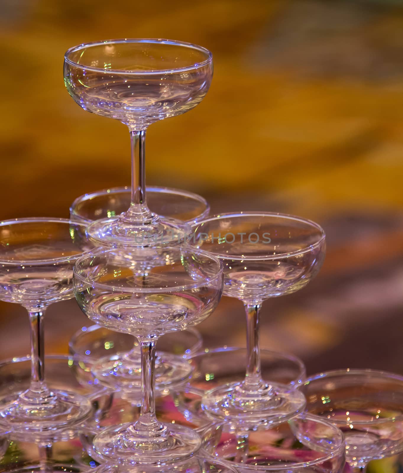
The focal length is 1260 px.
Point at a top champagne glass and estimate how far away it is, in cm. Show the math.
Pixel: (138, 106)
Edges: (138, 39), (138, 245)
Apparent size = 245 − 39 = 206 px
Actual size ≈ 13.2 cm
Distance from the camera = focal length × actual size ÷ apparent size = 1260 × 13.2 ÷ 206 = 80.7 cm
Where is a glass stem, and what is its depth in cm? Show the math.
Pixel: (37, 364)
Edges: (37, 308), (38, 404)
Apparent size = √((38 − 37)² + (404 − 308)²) = 96 px
Actual size ≈ 6.6 cm
Distance from the camera = focal length × actual size ÷ apparent size = 1260 × 6.6 ÷ 96 = 86.6 cm
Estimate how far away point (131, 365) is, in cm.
91.5
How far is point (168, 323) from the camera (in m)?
0.758
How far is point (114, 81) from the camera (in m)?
0.775
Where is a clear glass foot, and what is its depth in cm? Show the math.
Pixel: (147, 444)
Edges: (93, 444), (200, 443)
Apparent size = √((200 − 93)² + (444 − 443)²) = 107 px
Actual size ≈ 6.7 cm
Distance from the camera = focal length × actual size ÷ apparent size = 1260 × 6.7 ÷ 107 = 78.9 cm
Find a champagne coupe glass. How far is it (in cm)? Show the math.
Pixel: (148, 320)
Edges: (146, 462), (155, 249)
Apparent size = √((155 − 146)² + (462 − 249)²) = 213 px
Actual size ≈ 13.4 cm
Distance from the camera = focal length × actual size ÷ apparent size = 1260 × 13.4 ÷ 213 = 79.3 cm
